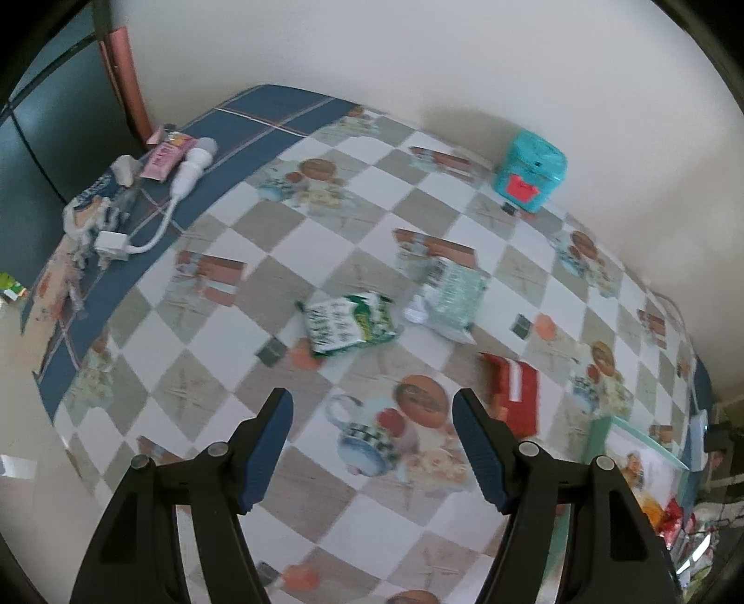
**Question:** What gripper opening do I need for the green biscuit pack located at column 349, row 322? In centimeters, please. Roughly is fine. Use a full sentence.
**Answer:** Side to side, the width of the green biscuit pack located at column 349, row 322 is about 4 cm.

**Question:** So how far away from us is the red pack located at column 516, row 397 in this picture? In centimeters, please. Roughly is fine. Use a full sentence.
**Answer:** In this image, the depth of the red pack located at column 516, row 397 is roughly 21 cm.

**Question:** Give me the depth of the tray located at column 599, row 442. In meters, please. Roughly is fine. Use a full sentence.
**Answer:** Along the camera's viewing axis, the tray located at column 599, row 442 is 0.20 m out.

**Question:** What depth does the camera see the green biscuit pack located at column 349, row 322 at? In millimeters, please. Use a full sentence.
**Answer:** The green biscuit pack located at column 349, row 322 is at a depth of 227 mm.

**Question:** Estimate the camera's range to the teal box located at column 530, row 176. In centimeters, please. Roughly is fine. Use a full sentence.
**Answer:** The range from the camera to the teal box located at column 530, row 176 is 28 cm.

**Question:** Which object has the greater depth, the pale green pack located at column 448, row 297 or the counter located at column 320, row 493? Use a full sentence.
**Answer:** As for the pale green pack located at column 448, row 297 and the counter located at column 320, row 493, the farther away is the pale green pack.

